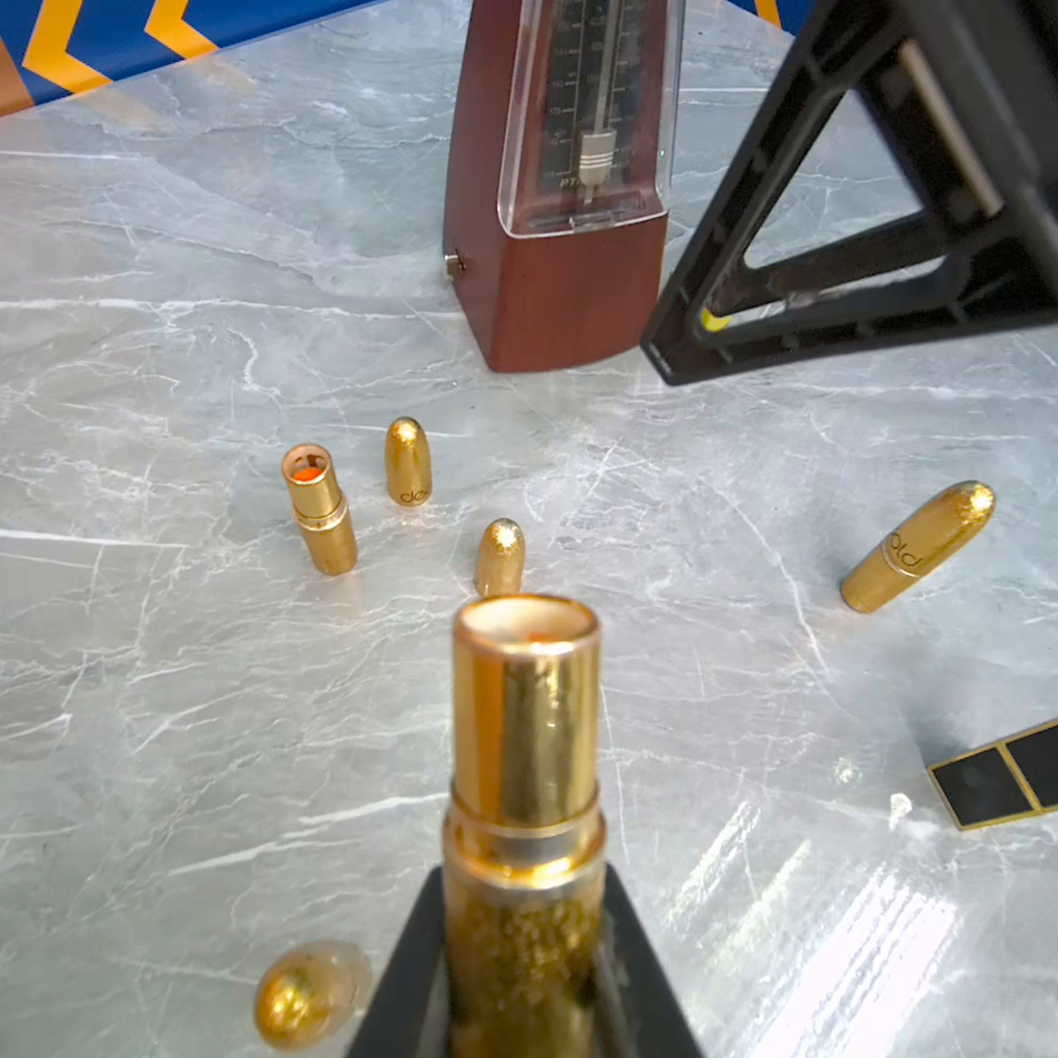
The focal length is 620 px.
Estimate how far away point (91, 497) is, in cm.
26.1
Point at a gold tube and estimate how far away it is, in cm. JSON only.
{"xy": [497, 964], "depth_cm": 6.4}
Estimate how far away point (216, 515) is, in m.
0.262
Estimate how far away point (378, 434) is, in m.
0.289
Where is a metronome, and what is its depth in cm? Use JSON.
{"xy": [558, 175], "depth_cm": 25.8}
